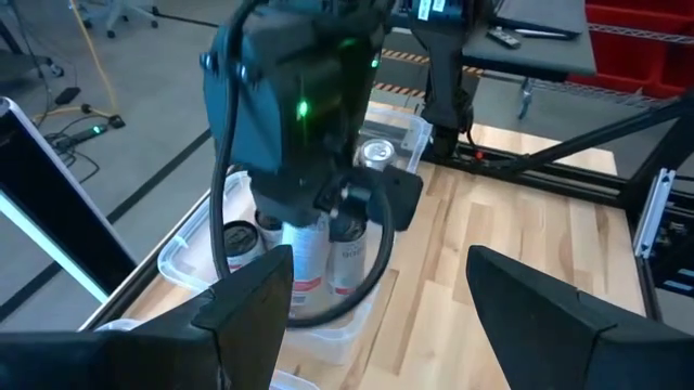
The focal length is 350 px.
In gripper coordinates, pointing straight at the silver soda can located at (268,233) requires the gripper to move down.
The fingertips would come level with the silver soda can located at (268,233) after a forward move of 30.1 centimetres.
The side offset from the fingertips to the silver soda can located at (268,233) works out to 11.4 centimetres to the left.
